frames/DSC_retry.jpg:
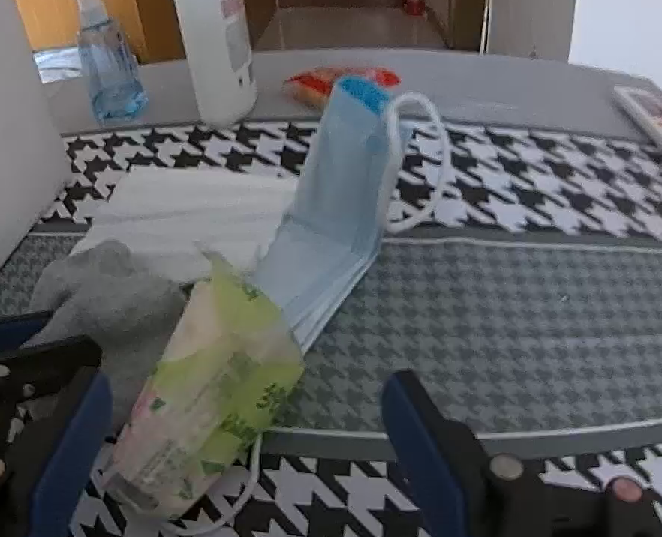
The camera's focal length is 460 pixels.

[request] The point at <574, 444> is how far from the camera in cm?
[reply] about 15.1 cm
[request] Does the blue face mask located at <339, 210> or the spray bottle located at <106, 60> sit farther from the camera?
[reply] the spray bottle
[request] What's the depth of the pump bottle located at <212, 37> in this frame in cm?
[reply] about 27.4 cm
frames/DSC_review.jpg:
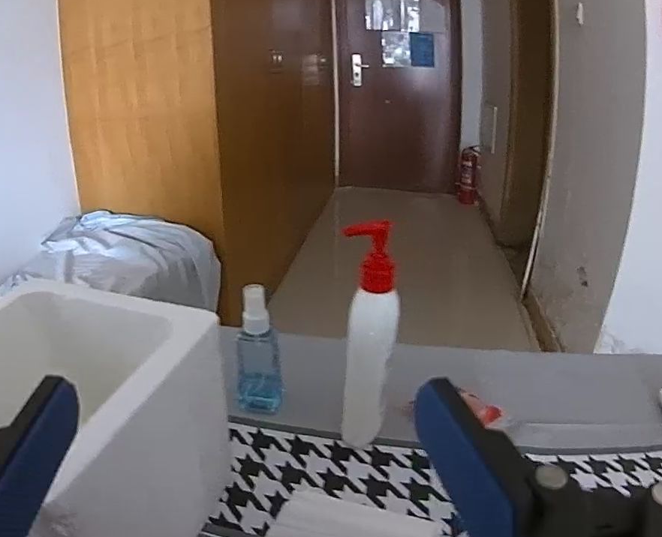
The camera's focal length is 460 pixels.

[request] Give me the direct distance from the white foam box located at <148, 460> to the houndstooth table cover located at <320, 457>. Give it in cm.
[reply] about 19.7 cm
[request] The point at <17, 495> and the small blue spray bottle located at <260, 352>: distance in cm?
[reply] about 34.5 cm
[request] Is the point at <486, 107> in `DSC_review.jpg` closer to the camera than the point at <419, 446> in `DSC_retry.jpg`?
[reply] no
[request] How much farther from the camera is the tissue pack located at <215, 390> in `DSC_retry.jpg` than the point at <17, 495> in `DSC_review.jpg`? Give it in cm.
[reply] 6.8 cm
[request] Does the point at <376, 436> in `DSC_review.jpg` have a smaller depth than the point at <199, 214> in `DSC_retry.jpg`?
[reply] no
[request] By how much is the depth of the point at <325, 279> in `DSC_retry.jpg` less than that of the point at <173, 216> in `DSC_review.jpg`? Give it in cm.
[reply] 128.5 cm
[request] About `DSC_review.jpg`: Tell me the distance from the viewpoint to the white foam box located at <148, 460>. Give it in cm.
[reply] about 21.7 cm
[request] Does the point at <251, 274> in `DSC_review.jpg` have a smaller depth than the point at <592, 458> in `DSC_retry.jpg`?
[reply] no
